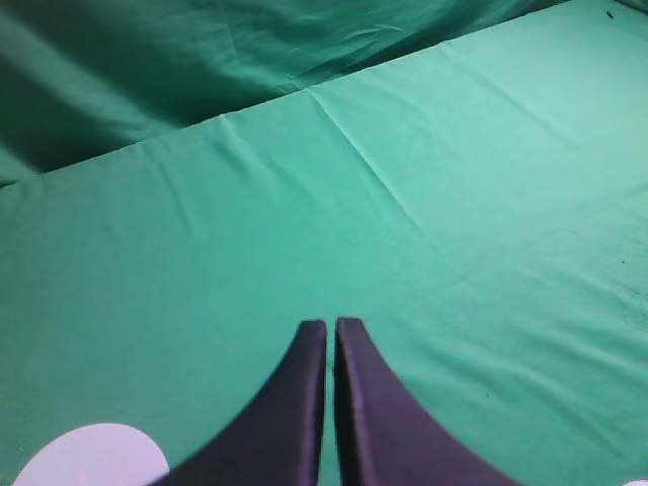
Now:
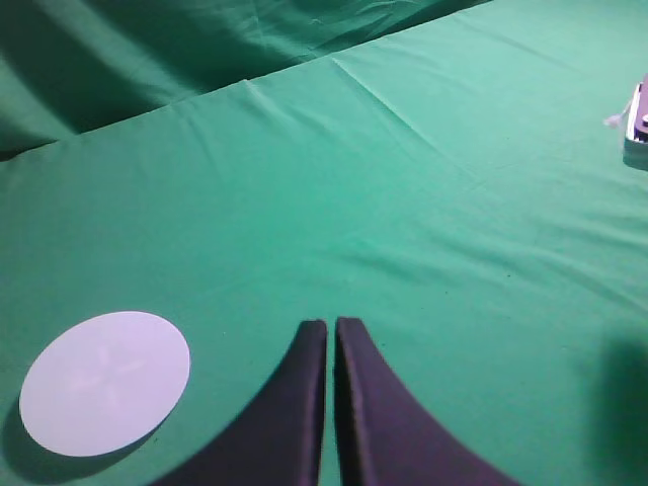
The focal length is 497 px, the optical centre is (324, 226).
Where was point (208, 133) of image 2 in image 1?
[181, 184]
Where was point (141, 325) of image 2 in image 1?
[115, 443]
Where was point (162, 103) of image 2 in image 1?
[131, 140]
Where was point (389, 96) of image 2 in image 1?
[372, 152]
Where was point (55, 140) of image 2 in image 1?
[14, 181]
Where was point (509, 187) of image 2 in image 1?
[490, 284]
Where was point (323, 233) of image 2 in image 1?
hidden
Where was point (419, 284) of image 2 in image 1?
hidden
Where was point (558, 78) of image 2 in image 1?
[542, 144]
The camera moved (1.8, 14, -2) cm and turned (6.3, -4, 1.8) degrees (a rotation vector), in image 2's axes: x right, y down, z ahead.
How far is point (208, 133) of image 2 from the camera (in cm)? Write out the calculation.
In image 1: (181, 184)
Lens distortion: small
Corrected for the turn = (181, 184) rotated by (-6.3, 4, -1.8) degrees = (218, 243)
Shift in y = 243 - 133 = 110 px
Pixels from centre = 243 - 226 = 17 px
Depth = (focal length · move down - pixels from centre · move ahead) / shift = (497 · 14 - 17 · (-2)) / 110 = (6958 - (-34)) / 110 = 6992 / 110 = 63.6 cm
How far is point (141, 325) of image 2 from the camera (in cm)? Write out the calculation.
In image 1: (115, 443)
Lens distortion: small
Corrected for the turn = (115, 443) rotated by (-6.3, 4, -1.8) degrees = (152, 511)
Shift in y = 511 - 325 = 186 px
Pixels from centre = 511 - 226 = 285 px
Depth = (focal length · move down - pixels from centre · move ahead) / shift = (497 · 14 - 285 · (-2)) / 186 = (6958 - (-570)) / 186 = 7528 / 186 = 40.5 cm
